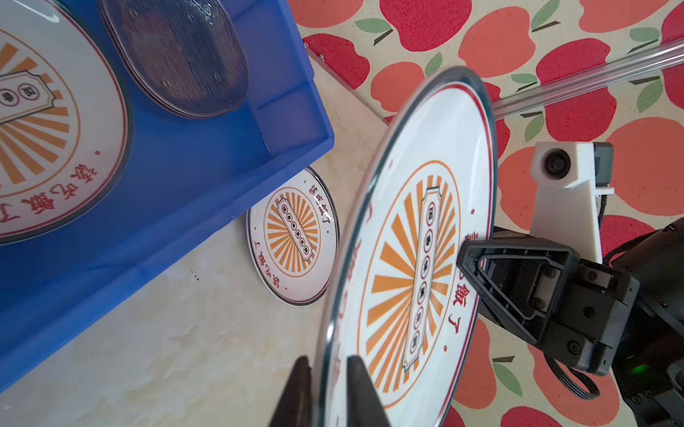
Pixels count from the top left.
Question: Please tell me the depth of the spot at pixel <134, 316> as seen from the camera.
Answer: 26.0 centimeters

Question: Would you say the spot at pixel <455, 144> or the spot at pixel <278, 265> is farther from the camera?
Answer: the spot at pixel <278, 265>

Question: Where along the depth axis is the spot at pixel <48, 116>, counting from the camera?
Answer: 21.3 centimeters

Question: Checking: how far is the spot at pixel <207, 341> from my camera right now?
Answer: 31.2 centimeters

Question: For this image, determine the depth of the spot at pixel <466, 174>.
Answer: 18.6 centimeters

Question: distance camera the spot at pixel <340, 320>
Answer: 8.4 centimeters

Question: How much distance lies between the spot at pixel <455, 144> and the spot at pixel <466, 174>, point to point?
Answer: 2.9 centimeters

